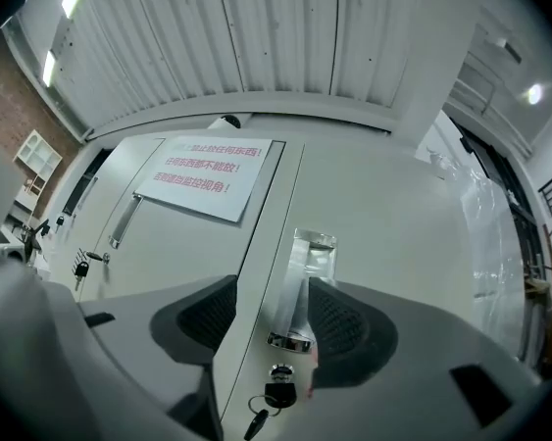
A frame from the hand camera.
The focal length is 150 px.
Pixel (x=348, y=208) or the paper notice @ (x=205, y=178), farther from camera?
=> The paper notice @ (x=205, y=178).
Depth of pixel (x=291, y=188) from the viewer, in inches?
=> About 7.3 inches.
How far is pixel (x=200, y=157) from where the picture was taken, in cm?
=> About 22.2 centimetres.
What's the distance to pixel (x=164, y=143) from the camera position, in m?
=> About 0.261 metres.
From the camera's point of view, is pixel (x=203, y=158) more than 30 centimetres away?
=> No.
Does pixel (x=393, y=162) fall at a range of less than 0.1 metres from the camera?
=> No.
